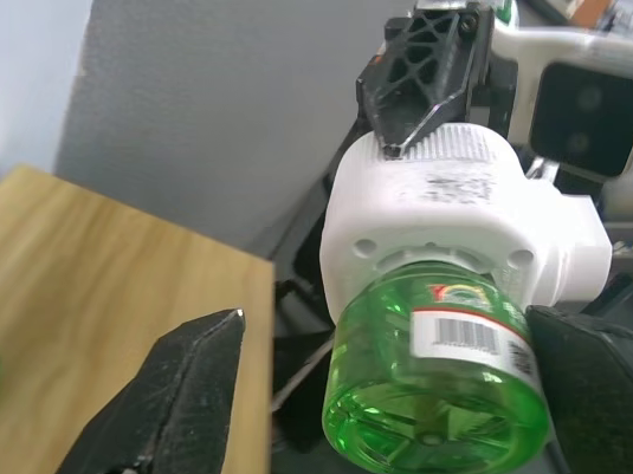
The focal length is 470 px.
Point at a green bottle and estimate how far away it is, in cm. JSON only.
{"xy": [439, 376], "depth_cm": 8.1}
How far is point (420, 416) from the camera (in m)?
0.089
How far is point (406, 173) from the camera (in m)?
0.109
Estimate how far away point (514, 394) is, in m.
0.084
